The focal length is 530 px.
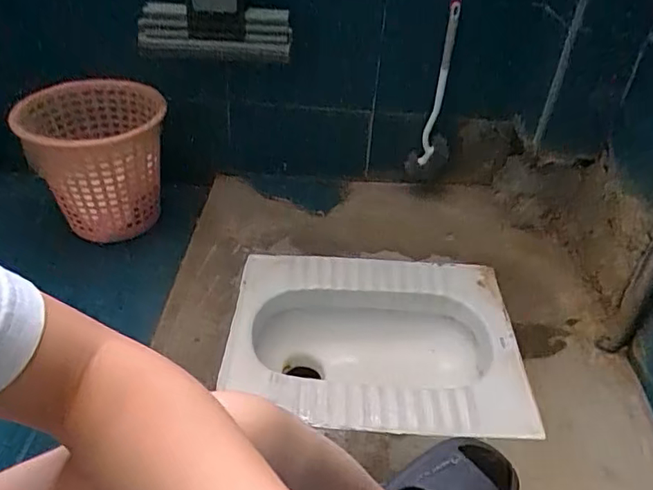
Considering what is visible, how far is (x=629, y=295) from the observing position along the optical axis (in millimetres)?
929

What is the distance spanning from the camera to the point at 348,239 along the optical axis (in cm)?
117.2

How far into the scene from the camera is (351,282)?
102.3 centimetres

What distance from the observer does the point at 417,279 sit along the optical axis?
1032mm

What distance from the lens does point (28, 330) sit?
0.252 meters

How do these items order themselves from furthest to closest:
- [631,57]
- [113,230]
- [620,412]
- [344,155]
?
[344,155] > [113,230] > [631,57] > [620,412]

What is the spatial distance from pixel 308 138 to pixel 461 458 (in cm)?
81.3

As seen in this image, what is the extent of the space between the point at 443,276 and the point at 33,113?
0.869 metres

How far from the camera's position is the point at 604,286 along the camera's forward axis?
100.4 cm

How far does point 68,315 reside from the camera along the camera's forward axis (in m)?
0.295

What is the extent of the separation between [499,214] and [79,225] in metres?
0.901

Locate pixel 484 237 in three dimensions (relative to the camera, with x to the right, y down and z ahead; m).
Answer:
(0.349, -0.018, 1.181)

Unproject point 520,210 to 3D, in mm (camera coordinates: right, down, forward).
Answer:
(438, -77, 1207)

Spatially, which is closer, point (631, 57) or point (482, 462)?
point (482, 462)

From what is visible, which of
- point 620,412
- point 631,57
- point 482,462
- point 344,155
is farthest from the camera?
point 344,155

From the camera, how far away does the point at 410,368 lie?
986 mm

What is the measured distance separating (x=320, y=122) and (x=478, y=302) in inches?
20.51

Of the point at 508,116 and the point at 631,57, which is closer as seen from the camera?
the point at 631,57

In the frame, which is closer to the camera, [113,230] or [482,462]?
[482,462]

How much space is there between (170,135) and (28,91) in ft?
0.924

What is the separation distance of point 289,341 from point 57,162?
1.744 feet

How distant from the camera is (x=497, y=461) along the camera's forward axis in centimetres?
68.2

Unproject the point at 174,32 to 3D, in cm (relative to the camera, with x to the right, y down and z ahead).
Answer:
(-26.1, -36.4, 91.9)
